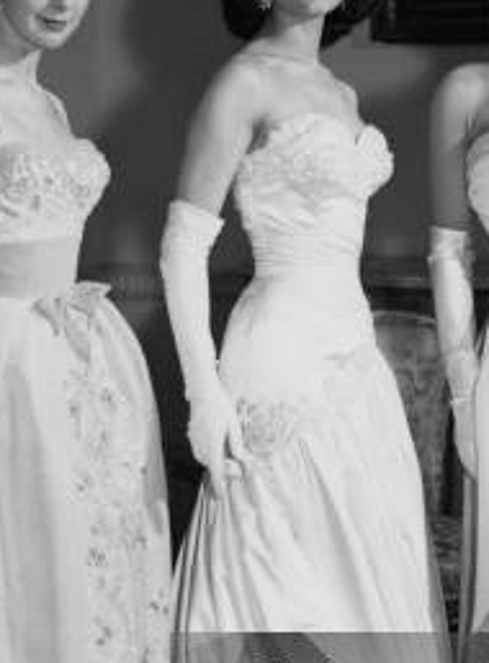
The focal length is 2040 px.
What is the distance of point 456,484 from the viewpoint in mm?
4549

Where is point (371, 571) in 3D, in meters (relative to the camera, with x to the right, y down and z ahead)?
(0.22, 0.42, 3.52)

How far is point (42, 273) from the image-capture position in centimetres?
345

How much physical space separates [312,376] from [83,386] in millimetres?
398

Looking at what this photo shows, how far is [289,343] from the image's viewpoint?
3511 mm

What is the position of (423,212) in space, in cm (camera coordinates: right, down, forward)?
(52, -35, 601)

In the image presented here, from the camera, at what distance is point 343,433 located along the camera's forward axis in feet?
11.6

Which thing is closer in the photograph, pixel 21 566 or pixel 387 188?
pixel 21 566

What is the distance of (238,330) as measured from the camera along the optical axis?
3.56 meters

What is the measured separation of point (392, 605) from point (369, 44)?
2.81 m

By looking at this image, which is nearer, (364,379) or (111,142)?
(364,379)

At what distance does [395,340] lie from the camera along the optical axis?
4.36 m

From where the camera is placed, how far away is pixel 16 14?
3420 mm

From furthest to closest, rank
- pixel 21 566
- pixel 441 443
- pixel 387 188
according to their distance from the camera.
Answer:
pixel 387 188 > pixel 441 443 > pixel 21 566

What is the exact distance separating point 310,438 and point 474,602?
59 centimetres

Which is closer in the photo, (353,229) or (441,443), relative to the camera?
(353,229)

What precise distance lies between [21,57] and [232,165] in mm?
401

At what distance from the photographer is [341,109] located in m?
3.61

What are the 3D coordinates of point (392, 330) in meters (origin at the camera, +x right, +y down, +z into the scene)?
(0.32, 0.00, 4.37)

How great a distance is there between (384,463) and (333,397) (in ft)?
0.53

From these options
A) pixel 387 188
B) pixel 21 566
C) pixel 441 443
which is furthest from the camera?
pixel 387 188

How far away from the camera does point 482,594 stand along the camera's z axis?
3816 mm

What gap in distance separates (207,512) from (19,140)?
2.34 ft
